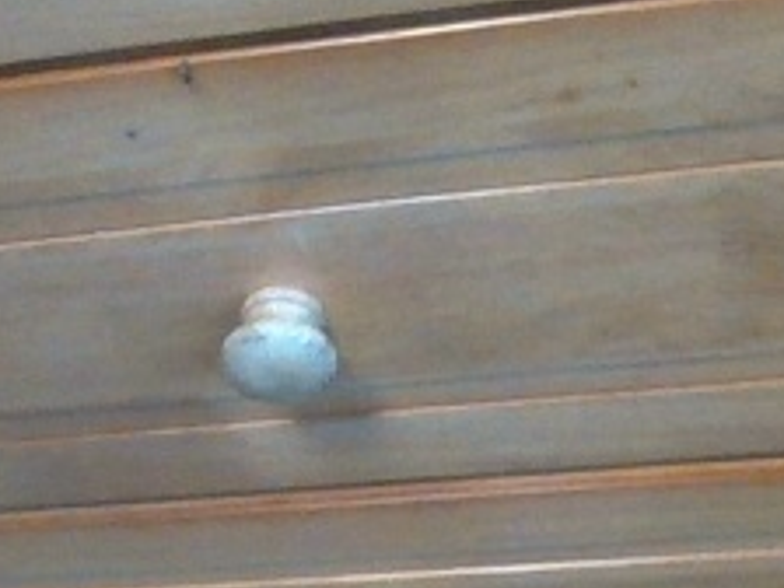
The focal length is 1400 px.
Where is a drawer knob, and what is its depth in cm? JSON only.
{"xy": [281, 358], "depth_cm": 29.6}
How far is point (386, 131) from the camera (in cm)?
26.3
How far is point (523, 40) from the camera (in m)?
0.244
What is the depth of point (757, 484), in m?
0.356
